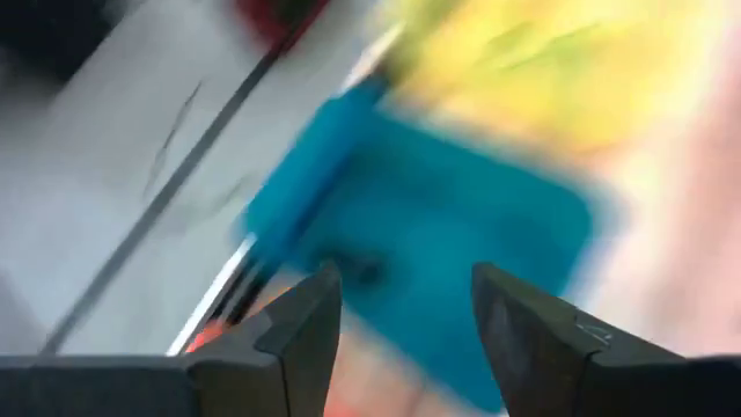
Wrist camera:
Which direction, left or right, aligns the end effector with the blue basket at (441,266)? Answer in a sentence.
Relative to my fingers, the blue basket at (441,266) is on my right.

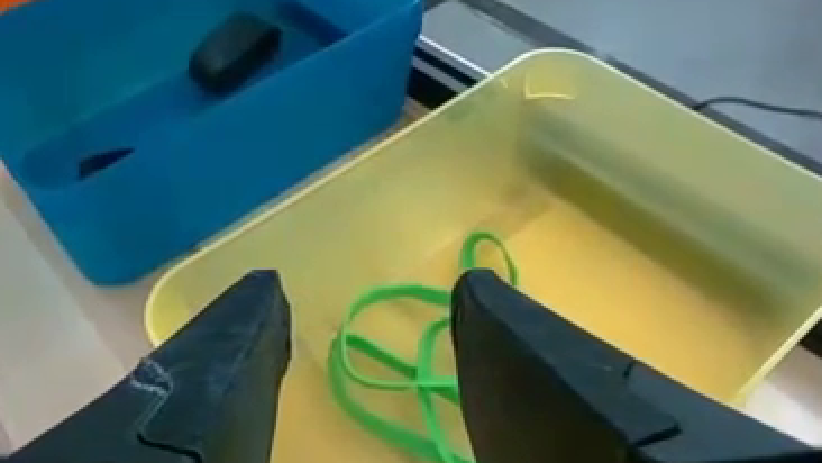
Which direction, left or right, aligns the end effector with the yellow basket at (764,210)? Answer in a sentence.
Relative to my fingers, the yellow basket at (764,210) is on my right.

